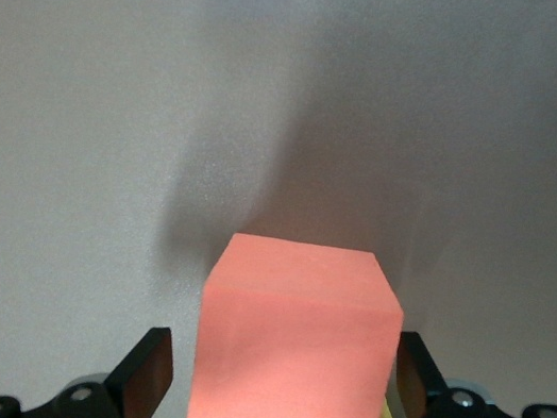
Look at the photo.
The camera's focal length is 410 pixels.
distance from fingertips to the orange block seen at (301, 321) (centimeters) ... 4.6
